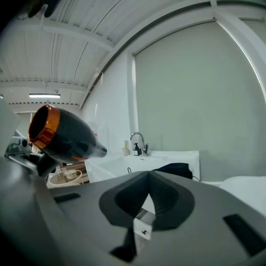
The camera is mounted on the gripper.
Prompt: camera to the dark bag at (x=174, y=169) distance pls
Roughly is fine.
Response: 0.3 m.

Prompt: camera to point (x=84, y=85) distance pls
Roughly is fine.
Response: 2.5 m.

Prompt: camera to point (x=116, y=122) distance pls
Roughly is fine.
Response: 1.3 m.

